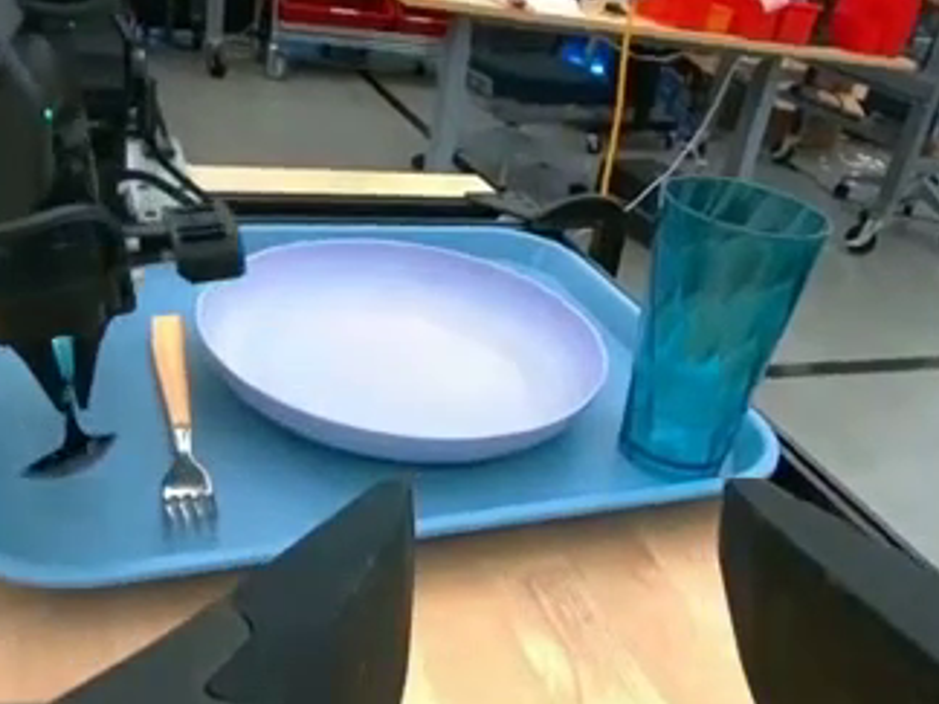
**Is the gap between the gripper fingertips and the fork seen at x=189, y=505 larger than 80 centimeters, measured in a straight line?
A. Yes
B. No**
B.

**Determine whether the gripper lies to the right or left of the tray seen at x=68, y=534 in image coordinates.
A. right
B. left**
A.

**Say the robot moves its gripper 40 centimeters forward in the direction it's pointing. Would the fingertips end up past where they'd be level with the tray seen at x=68, y=534?
A. No
B. Yes**
B.

